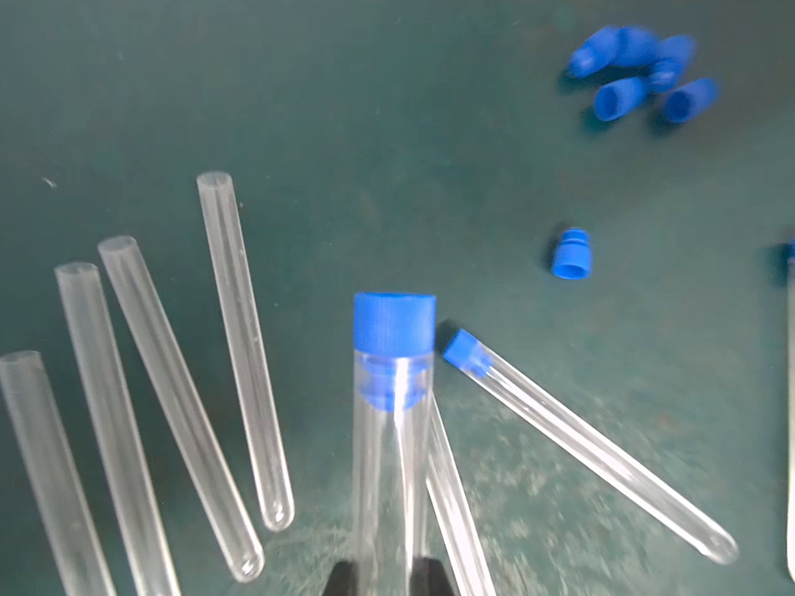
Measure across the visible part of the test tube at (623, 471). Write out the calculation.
Actual span ≈ 17.0 cm
Edges: (450, 341), (737, 558)
Apparent span = √((737 − 450)² + (558 − 341)²) = 360 px
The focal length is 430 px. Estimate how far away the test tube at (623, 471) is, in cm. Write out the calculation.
Depth = focal length × actual span / apparent span = 430 × 17.0 / 360 = 20.3 cm
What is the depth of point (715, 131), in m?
0.219
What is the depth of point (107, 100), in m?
0.196
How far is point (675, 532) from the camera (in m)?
0.202
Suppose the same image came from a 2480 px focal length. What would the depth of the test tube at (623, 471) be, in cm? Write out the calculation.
Depth = focal length × actual span / apparent span = 2480 × 17.0 / 360 = 117.1 cm
